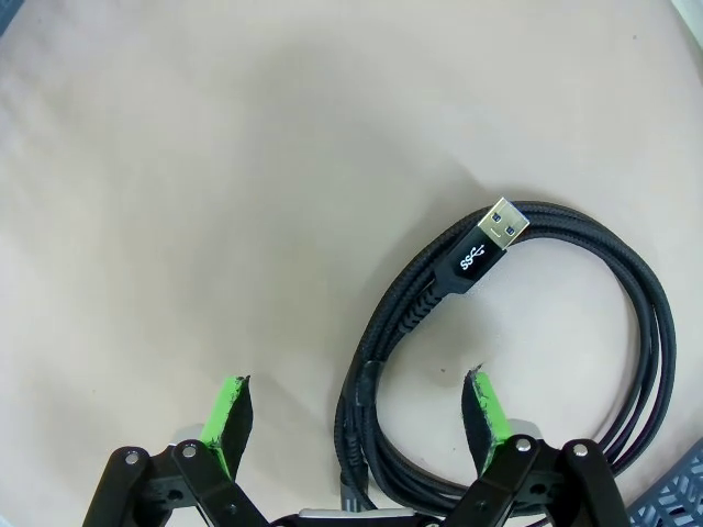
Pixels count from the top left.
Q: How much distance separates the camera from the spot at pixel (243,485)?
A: From the viewpoint of this photo, the spot at pixel (243,485) is 176 millimeters away.
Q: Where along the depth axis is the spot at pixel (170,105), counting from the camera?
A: The depth of the spot at pixel (170,105) is 129 millimeters.
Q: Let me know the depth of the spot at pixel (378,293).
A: The image puts the spot at pixel (378,293) at a depth of 150 millimeters.
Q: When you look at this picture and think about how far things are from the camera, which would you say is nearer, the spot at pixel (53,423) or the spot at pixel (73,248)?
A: From the camera's viewpoint, the closer of the spot at pixel (53,423) and the spot at pixel (73,248) is the spot at pixel (73,248).
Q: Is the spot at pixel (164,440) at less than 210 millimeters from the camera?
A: Yes
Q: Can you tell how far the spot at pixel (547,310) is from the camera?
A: The z-distance from the camera to the spot at pixel (547,310) is 153 millimeters.
